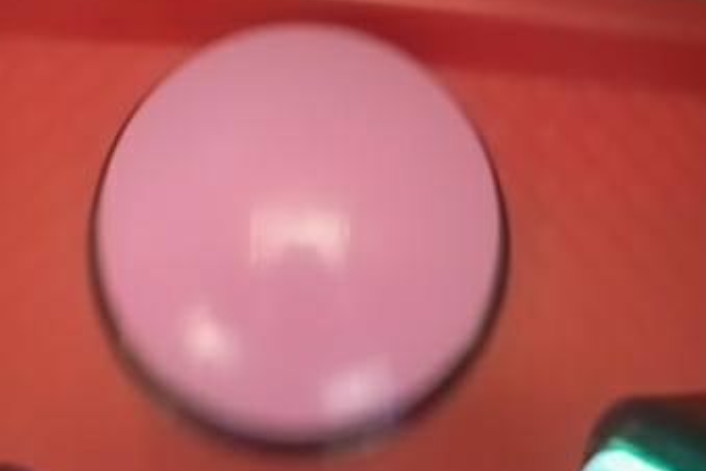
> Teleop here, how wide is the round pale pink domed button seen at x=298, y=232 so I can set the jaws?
7.3 cm
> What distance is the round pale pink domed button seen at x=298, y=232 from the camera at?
11.8 cm
